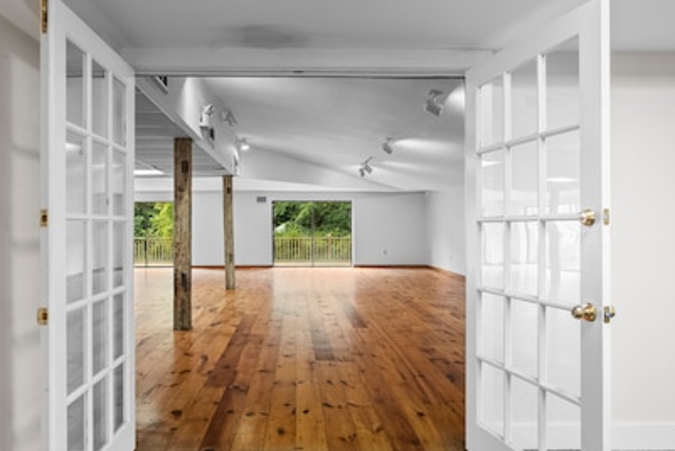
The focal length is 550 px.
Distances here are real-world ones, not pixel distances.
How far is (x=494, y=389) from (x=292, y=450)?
39.4 inches

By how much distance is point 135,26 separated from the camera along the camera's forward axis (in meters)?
2.24

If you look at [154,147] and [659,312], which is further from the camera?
[154,147]

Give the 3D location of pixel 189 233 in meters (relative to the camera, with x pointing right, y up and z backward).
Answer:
(-1.65, -0.08, -5.95)

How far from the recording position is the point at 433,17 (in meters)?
2.21

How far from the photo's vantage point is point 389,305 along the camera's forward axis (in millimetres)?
7537

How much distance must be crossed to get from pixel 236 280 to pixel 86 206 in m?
8.80

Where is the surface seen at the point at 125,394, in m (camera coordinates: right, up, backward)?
(-0.96, -0.76, -2.39)

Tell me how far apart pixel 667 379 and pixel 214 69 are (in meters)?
2.65

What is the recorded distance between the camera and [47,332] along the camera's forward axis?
5.33ft

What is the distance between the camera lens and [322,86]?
5.32 meters

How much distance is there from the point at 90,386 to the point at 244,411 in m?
1.39

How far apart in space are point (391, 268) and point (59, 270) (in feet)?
40.0

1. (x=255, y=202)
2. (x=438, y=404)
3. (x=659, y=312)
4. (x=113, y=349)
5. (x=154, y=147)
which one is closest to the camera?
(x=113, y=349)

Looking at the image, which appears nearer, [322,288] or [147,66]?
[147,66]

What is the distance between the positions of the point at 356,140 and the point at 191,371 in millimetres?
4728

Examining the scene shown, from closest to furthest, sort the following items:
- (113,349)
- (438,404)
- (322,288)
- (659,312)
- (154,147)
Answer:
(113,349) < (659,312) < (438,404) < (154,147) < (322,288)

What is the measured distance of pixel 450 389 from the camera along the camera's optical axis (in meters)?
3.70

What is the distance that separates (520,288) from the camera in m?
2.29

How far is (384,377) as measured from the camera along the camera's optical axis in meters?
3.97

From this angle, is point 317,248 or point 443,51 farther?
point 317,248

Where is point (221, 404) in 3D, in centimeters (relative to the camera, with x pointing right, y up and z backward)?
(-72, -110, -329)

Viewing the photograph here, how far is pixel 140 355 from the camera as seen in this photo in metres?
4.48
